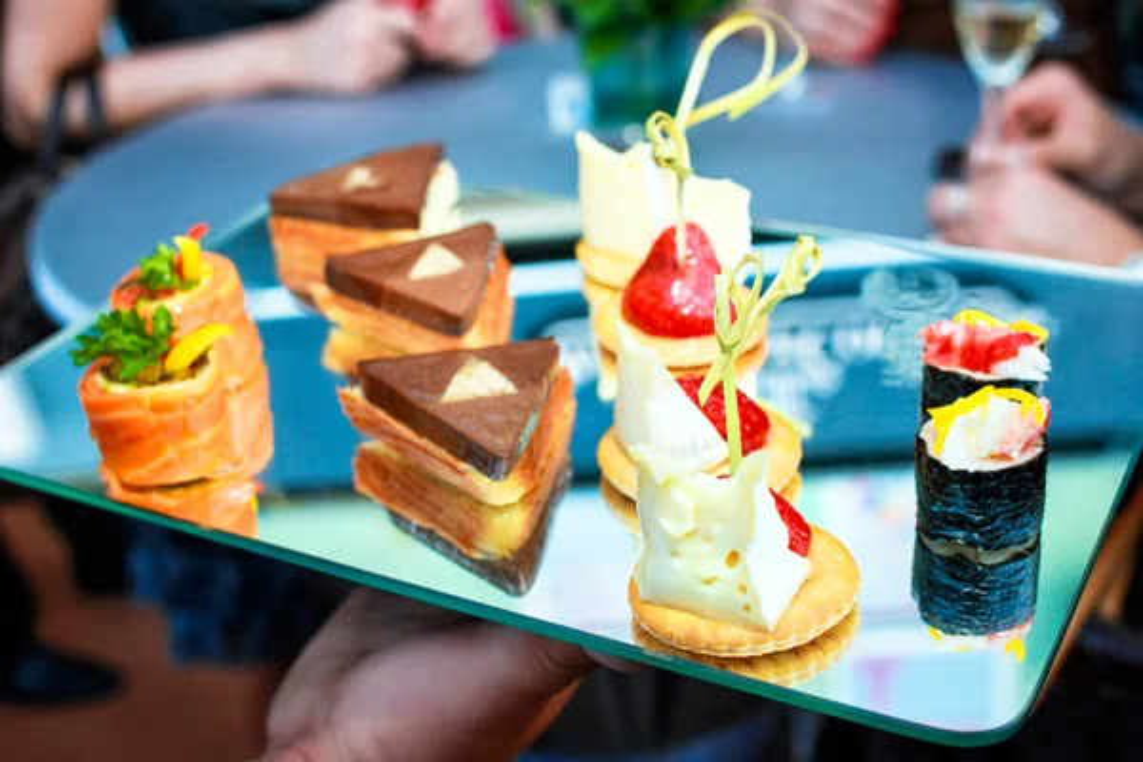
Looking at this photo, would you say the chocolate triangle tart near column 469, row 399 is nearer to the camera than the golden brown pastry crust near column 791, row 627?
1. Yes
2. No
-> 2.
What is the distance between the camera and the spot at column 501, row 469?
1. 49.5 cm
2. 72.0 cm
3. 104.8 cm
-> 1.
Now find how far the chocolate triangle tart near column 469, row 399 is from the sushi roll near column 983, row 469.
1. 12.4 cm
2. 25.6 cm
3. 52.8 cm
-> 1.
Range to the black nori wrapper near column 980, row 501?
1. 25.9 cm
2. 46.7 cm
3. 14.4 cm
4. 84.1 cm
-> 2.
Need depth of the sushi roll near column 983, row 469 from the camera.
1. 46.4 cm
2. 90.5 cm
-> 1.
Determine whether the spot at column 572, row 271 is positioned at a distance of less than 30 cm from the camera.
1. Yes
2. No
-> 2.
